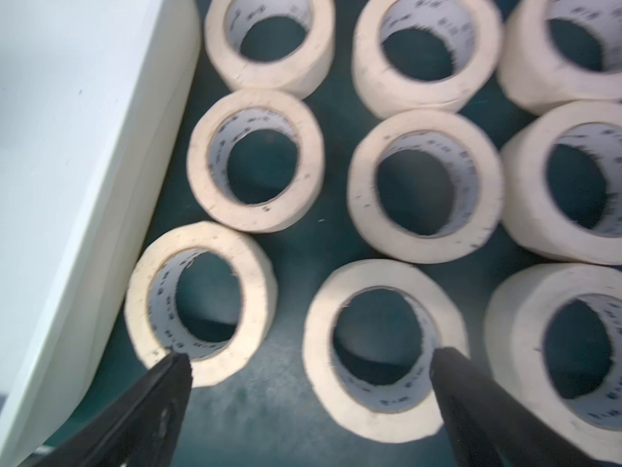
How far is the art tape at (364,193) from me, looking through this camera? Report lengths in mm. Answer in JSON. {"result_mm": 213}
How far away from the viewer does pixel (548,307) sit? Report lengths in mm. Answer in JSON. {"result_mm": 193}
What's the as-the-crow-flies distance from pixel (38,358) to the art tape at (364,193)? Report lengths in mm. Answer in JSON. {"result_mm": 243}
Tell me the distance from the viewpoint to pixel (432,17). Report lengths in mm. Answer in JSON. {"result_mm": 244}
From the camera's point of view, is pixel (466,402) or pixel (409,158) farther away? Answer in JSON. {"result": "pixel (409,158)"}
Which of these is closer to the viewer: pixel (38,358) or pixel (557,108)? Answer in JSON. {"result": "pixel (38,358)"}
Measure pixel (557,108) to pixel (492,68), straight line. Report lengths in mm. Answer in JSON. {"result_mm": 58}
